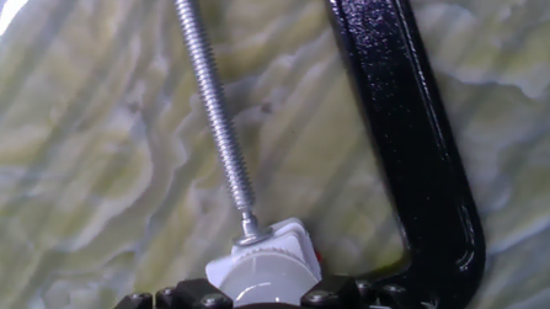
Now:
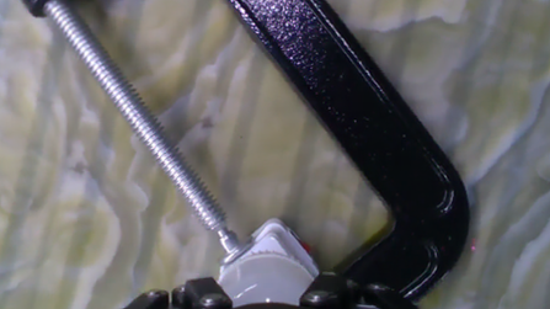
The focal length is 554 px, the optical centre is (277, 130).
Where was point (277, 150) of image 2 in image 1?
[322, 157]
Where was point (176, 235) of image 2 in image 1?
[200, 201]
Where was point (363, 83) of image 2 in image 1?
[427, 124]
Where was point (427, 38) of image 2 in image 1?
[500, 103]
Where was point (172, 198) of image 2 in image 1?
[209, 166]
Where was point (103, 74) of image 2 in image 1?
[190, 30]
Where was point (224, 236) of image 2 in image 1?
[247, 219]
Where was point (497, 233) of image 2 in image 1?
[499, 306]
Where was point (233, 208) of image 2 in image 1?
[262, 195]
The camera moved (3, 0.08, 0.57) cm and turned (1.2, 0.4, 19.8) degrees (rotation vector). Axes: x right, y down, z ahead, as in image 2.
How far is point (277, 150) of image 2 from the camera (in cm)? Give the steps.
Match in image 1: (322, 157)
Lens distortion: small
Without the rotation = (322, 157) rotated by (-1.2, -0.4, -19.8) degrees = (327, 152)
Parallax in x = 327 - 277 = 50 px
Pixels from centre = 327 - 277 = 50 px
Depth = (focal length * move right - pixels from centre * move ahead) / parallax = (554 * 3 - 50 * 0.57) / 50 = (1662 - 28.5) / 50 = 1633.5 / 50 = 32.7 cm
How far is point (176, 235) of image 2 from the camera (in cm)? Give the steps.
Match in image 1: (200, 201)
Lens distortion: small
Without the rotation = (200, 201) rotated by (-1.2, -0.4, -19.8) degrees = (227, 235)
Parallax in x = 227 - 176 = 51 px
Pixels from centre = 227 - 277 = -50 px
Depth = (focal length * move right - pixels from centre * move ahead) / parallax = (554 * 3 - (-50) * 0.57) / 51 = (1662 - (-28.5)) / 51 = 1690.5 / 51 = 33.1 cm
